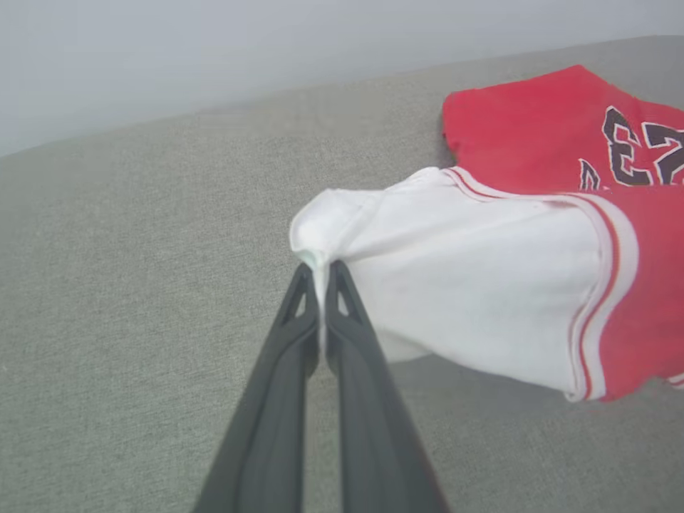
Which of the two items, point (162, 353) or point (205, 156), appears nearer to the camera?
point (162, 353)

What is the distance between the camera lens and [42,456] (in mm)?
192

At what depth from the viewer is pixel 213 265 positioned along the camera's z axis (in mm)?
253

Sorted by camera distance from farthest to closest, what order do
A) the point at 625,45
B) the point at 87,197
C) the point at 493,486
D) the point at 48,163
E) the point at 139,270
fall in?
the point at 625,45, the point at 48,163, the point at 87,197, the point at 139,270, the point at 493,486

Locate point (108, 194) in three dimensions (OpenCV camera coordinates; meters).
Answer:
(-0.210, -0.055, 0.300)

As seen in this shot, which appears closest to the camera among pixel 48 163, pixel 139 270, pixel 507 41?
pixel 139 270

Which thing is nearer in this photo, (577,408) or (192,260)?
(577,408)

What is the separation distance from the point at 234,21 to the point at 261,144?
27.1cm

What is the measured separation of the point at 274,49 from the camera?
1.673 ft

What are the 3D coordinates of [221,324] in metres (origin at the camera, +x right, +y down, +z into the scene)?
(-0.081, 0.045, 0.230)

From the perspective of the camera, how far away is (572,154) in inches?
10.57

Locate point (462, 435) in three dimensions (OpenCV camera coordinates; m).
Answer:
(0.068, 0.102, 0.199)

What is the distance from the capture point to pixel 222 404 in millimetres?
205

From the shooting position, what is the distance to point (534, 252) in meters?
0.12

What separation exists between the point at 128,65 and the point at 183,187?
0.32 meters

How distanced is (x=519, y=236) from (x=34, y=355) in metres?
0.30

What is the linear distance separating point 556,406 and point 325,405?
5.41 inches

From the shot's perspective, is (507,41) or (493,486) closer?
(493,486)

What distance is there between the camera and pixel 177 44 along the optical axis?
0.47 metres

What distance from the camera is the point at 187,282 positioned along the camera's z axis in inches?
9.72

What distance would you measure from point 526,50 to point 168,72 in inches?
24.39

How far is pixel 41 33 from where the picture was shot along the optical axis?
41.0 cm

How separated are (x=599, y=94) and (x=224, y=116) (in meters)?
0.37
